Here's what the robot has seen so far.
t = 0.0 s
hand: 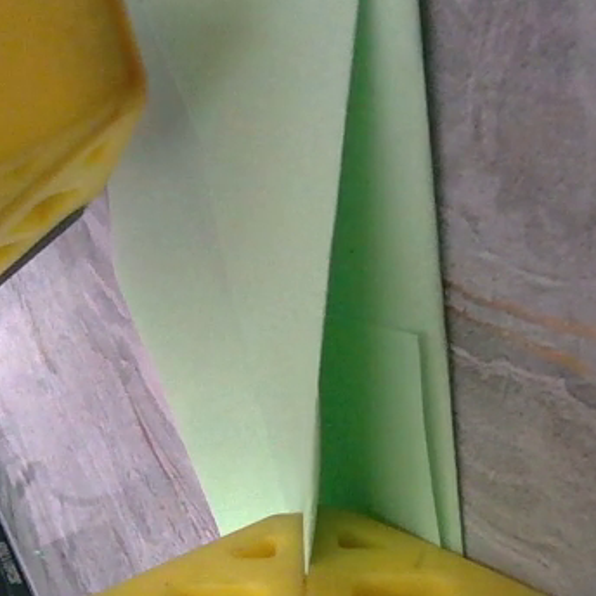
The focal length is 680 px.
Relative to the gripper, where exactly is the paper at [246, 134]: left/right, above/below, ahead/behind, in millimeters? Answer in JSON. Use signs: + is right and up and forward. {"right_mm": -8, "up_mm": 52, "forward_mm": 23}
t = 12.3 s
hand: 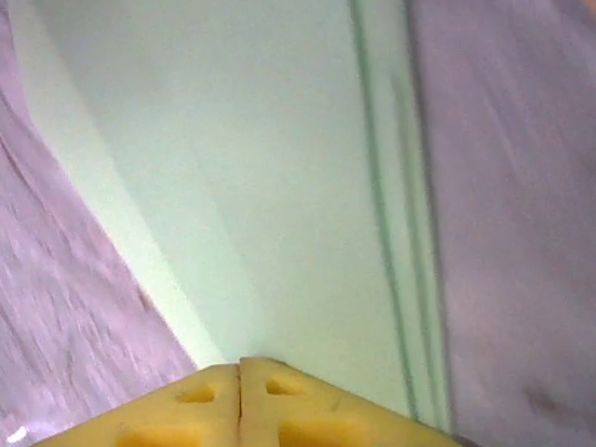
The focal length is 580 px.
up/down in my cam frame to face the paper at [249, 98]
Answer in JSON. {"answer": "up"}
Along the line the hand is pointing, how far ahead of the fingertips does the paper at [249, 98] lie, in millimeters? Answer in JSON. {"answer_mm": 10}
